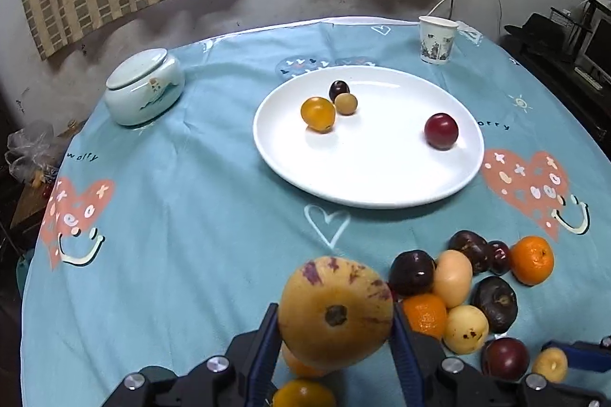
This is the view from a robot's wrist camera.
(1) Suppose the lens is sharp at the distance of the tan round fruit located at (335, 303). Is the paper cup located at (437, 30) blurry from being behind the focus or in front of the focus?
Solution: behind the focus
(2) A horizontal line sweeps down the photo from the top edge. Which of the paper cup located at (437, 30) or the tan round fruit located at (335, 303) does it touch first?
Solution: the paper cup
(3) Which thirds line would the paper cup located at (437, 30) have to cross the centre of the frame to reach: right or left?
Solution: left
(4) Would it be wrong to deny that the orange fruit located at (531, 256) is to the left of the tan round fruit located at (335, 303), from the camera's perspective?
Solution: no
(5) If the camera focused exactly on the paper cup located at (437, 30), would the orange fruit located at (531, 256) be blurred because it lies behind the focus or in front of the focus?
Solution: in front of the focus
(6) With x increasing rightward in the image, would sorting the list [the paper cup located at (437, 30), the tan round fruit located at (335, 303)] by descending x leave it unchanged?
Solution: yes
